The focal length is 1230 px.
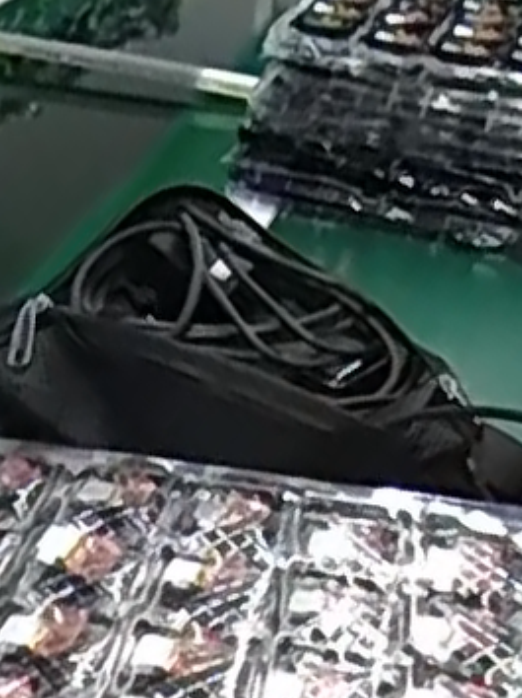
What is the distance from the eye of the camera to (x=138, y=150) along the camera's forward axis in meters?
1.38

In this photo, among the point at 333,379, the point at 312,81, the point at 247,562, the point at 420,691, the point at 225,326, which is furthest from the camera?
the point at 312,81

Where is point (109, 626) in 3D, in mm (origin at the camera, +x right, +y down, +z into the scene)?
(-60, 108, 472)

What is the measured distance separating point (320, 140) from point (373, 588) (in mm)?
520

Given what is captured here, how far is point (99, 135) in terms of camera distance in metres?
1.41

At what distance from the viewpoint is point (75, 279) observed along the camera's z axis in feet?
2.13

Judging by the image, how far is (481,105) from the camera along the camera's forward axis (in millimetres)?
921

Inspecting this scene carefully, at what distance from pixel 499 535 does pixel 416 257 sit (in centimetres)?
42.4

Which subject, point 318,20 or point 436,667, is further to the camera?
point 318,20

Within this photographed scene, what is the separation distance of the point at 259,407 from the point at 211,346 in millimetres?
37

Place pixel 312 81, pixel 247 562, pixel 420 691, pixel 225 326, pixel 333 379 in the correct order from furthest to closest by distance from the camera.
pixel 312 81 > pixel 333 379 > pixel 225 326 > pixel 247 562 > pixel 420 691

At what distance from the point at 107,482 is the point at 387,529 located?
0.431 ft

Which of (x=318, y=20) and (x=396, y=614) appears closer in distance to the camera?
(x=396, y=614)

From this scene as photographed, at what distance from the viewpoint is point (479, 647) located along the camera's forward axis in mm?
475

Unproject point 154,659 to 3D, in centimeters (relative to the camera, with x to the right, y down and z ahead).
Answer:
(-4.1, 12.0, 46.5)

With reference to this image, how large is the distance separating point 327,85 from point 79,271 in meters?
0.37

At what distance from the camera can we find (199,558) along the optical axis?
0.52m

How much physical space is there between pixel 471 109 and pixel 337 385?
0.34 m

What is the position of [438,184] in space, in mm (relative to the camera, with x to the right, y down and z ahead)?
(132, -120, 940)

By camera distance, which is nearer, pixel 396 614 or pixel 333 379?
pixel 396 614

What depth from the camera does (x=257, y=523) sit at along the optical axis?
541mm

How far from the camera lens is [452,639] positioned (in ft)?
1.58

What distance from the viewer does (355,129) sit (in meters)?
0.95
